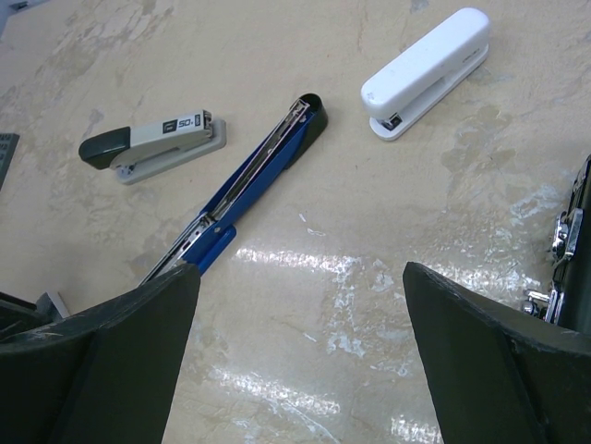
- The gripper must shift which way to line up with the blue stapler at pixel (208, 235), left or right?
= left
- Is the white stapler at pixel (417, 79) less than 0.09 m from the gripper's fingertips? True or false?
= false
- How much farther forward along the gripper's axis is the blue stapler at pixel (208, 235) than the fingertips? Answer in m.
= 0.120
